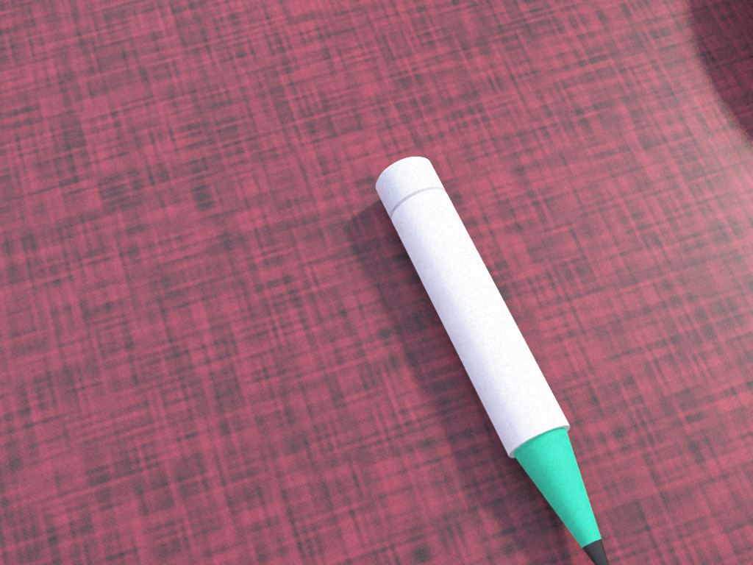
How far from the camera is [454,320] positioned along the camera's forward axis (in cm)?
27.0

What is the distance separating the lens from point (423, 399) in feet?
0.902

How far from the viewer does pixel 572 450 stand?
0.258 metres

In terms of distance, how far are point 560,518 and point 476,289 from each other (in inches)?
2.33

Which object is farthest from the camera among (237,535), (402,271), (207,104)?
(207,104)

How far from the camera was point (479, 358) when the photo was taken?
0.264m

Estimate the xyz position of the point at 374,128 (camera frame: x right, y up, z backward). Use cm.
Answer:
(-0.1, 4.4, -31.0)

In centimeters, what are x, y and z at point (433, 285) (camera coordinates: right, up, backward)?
(1.5, -0.1, -27.5)

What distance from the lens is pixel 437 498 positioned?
0.264 m

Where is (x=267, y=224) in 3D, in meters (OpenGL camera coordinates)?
(-0.030, 0.016, -0.297)

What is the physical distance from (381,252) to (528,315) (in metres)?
0.043

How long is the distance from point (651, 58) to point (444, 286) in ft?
0.346

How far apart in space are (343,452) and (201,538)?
0.040 m

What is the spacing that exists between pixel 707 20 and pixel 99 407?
0.211 meters

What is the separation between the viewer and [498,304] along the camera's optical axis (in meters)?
0.270

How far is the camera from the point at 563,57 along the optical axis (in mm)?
320

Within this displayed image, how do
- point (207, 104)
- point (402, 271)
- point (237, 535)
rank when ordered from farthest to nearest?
1. point (207, 104)
2. point (402, 271)
3. point (237, 535)

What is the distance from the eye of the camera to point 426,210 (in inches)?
11.01

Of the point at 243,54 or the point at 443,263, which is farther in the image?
the point at 243,54

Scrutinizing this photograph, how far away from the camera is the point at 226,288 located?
289 mm

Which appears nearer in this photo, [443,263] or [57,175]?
[443,263]

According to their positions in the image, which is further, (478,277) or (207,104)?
(207,104)
